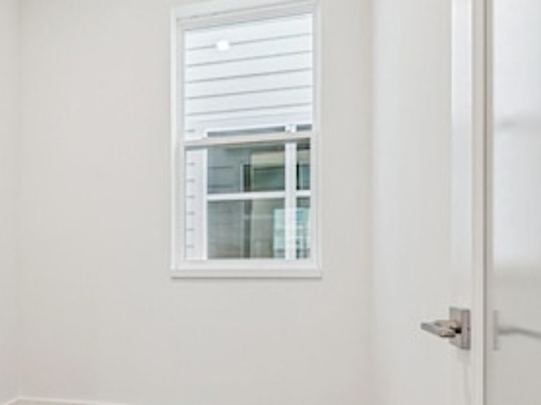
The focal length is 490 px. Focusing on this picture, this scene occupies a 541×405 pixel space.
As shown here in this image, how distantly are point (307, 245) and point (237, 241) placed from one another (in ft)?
1.33

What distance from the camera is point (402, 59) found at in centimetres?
214

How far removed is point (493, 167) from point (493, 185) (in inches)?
1.1

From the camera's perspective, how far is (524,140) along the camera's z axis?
80 centimetres

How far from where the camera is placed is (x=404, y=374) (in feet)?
6.26

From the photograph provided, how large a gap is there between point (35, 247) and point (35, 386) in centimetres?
90

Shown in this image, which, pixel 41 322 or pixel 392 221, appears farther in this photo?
pixel 41 322

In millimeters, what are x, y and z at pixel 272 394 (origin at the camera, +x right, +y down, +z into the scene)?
(0, 1088, 2683)

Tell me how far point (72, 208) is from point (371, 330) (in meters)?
1.90

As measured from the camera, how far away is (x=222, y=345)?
2.75m

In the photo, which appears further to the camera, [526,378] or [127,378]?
[127,378]

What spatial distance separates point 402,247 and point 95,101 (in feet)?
6.65

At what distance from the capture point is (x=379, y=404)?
240 centimetres

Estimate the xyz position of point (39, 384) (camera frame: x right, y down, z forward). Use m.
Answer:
(-1.46, 1.15, 2.73)

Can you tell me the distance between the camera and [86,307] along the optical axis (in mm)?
2819

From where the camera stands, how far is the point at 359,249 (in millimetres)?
2810

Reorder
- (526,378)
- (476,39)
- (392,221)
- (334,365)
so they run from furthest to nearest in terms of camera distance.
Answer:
(334,365)
(392,221)
(476,39)
(526,378)

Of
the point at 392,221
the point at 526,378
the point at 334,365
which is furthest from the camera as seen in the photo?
the point at 334,365

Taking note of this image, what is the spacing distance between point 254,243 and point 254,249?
3cm

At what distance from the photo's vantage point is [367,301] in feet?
9.07

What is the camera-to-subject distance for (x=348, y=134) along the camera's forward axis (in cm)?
291

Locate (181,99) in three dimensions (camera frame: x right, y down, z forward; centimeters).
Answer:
(-58, -61, 308)

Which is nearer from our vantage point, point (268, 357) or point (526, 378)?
point (526, 378)
